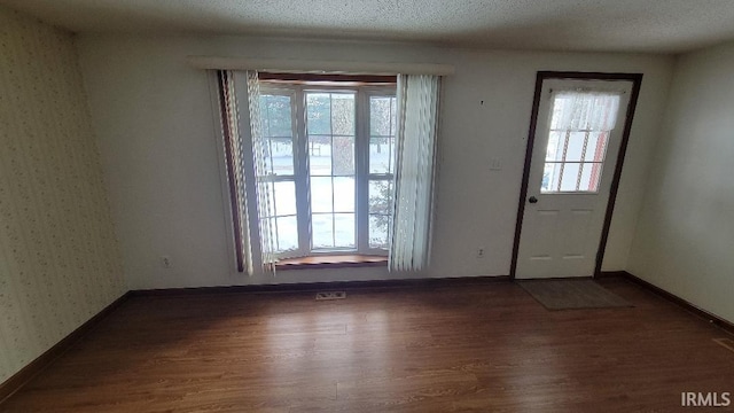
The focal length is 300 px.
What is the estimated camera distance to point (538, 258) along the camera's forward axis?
308 cm

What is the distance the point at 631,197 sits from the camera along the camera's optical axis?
3010 mm

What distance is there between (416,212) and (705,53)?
2.74m

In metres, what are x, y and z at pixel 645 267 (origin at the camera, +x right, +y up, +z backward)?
(2.80, -0.62, -2.98)

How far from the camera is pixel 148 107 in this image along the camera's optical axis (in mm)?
2369

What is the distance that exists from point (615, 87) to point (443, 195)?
187 centimetres

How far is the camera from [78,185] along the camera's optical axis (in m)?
2.20

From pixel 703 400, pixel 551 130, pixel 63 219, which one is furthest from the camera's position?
pixel 551 130

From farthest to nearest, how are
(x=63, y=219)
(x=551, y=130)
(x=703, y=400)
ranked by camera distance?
(x=551, y=130)
(x=63, y=219)
(x=703, y=400)

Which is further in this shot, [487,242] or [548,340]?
[487,242]

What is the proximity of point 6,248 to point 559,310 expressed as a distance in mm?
3902

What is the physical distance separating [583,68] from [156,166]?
383 cm

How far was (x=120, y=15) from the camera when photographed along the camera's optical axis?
188 cm

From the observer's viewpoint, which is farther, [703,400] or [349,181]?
[349,181]

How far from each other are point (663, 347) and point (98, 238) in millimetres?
4354

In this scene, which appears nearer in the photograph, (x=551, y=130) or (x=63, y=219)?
(x=63, y=219)

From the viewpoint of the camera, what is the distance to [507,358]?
6.60ft

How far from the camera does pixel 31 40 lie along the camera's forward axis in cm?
187

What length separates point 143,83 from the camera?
2.32 m

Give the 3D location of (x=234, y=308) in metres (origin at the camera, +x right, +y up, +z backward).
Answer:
(-1.16, -0.89, -2.60)

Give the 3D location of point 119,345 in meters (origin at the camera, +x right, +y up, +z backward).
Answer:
(-1.76, -0.99, -2.10)

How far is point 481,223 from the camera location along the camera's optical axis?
2916mm

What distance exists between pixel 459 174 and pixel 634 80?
183cm
